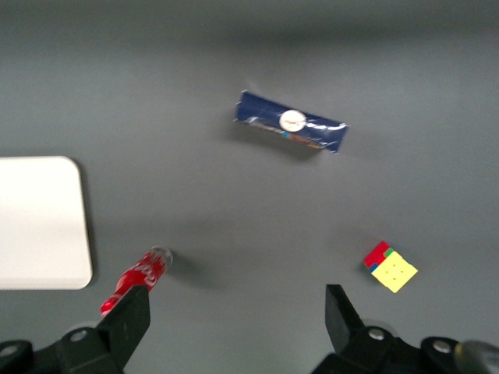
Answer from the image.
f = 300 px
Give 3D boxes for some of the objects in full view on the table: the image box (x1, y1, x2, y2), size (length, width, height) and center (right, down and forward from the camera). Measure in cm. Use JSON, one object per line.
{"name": "colorful toy block", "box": [363, 242, 418, 293], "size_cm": [6.6, 5.7, 5.4], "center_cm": [24.9, 14.0, 54.1]}

